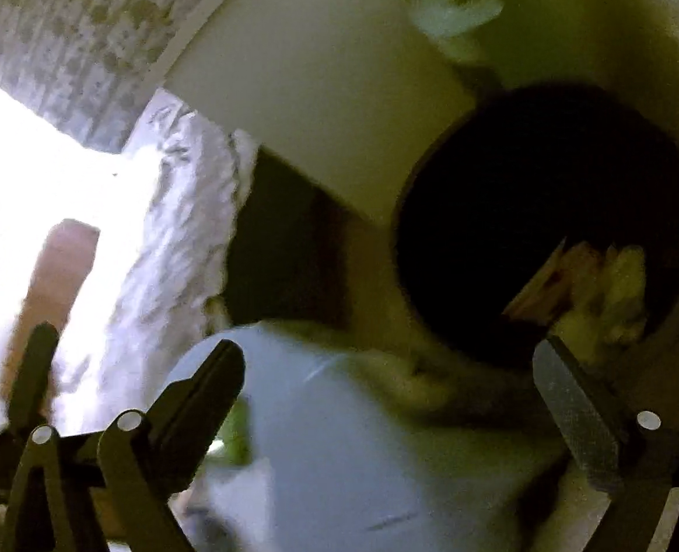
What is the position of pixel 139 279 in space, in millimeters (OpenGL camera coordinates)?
(-826, -30, -1324)

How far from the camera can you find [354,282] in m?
0.999

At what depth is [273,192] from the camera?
1004 millimetres

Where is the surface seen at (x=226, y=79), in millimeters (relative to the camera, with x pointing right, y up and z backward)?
(-179, 287, -465)

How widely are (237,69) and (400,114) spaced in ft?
0.884

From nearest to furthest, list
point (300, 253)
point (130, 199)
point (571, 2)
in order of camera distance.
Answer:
point (571, 2) → point (300, 253) → point (130, 199)

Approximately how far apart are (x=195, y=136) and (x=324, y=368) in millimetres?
1058

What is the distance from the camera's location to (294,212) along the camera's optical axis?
3.350 ft

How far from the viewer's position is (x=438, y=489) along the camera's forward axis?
161mm

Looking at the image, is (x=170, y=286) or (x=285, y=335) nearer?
(x=285, y=335)

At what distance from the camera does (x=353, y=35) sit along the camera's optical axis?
1.375 feet

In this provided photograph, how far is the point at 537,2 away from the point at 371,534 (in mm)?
407

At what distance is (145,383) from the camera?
25.06 inches

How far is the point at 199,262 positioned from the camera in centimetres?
78.5

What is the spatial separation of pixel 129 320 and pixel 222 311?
2.550ft

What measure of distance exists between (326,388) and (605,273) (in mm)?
369

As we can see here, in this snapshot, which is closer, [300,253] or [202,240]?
[202,240]

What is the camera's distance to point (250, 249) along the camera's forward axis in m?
0.859

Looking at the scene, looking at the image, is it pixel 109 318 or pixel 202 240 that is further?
pixel 109 318

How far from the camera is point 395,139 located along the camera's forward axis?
0.582 meters

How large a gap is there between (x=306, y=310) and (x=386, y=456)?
71.3 centimetres

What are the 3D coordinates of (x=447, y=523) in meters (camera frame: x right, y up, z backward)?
(0.050, -0.129, -0.148)

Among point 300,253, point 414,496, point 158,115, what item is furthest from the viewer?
point 158,115
